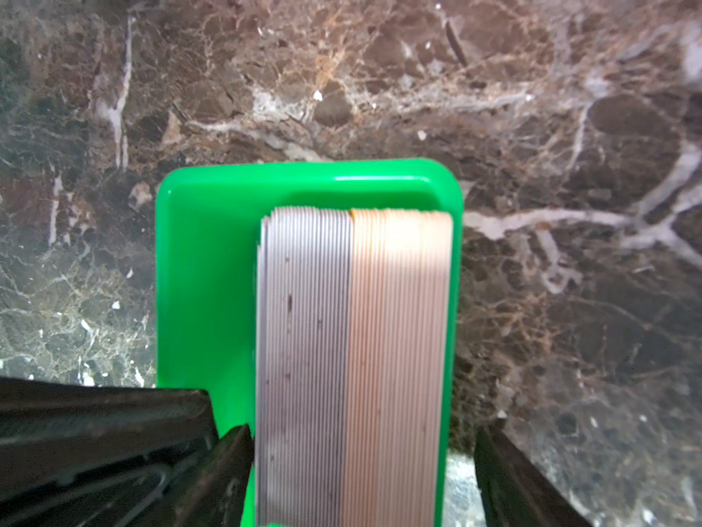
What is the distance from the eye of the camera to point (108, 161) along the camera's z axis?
0.166m

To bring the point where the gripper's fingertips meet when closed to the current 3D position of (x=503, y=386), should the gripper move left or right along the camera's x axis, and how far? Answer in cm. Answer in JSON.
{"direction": "right", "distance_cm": 5.2}

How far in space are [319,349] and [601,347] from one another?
9.1 cm

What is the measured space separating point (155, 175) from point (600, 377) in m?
0.205

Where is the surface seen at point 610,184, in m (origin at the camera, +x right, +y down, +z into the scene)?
(0.082, -0.023, 0.090)

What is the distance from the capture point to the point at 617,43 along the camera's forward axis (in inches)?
3.52

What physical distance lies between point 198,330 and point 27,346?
0.177 metres

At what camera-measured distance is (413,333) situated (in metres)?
0.069

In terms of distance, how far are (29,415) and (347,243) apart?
0.274 ft

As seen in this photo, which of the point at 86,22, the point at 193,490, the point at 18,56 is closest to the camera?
the point at 193,490

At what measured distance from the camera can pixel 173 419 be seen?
0.081 metres

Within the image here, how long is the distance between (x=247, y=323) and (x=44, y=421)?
6.5cm

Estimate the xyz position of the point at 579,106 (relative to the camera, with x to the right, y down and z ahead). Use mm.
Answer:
(73, -47, 93)

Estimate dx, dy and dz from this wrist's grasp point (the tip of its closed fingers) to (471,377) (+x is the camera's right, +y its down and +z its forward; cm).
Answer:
(4.2, -1.5, 1.3)

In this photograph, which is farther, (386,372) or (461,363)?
(461,363)

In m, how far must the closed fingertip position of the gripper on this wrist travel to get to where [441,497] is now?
0.030

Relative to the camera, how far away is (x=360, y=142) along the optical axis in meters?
0.118

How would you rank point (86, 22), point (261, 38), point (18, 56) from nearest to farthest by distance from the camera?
point (261, 38)
point (86, 22)
point (18, 56)

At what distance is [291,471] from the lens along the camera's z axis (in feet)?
0.263

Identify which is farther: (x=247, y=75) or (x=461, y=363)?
(x=247, y=75)

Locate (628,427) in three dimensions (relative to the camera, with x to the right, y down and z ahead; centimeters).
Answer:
(8.9, 4.9, 9.0)

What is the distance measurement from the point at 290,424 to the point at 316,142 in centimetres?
9.8

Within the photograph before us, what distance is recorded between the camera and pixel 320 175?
80mm

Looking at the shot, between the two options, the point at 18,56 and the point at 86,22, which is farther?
the point at 18,56

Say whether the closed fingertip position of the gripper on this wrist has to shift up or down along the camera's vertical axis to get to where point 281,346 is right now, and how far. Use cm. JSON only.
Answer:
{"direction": "up", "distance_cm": 3.2}

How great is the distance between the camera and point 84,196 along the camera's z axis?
0.567ft

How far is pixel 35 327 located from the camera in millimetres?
192
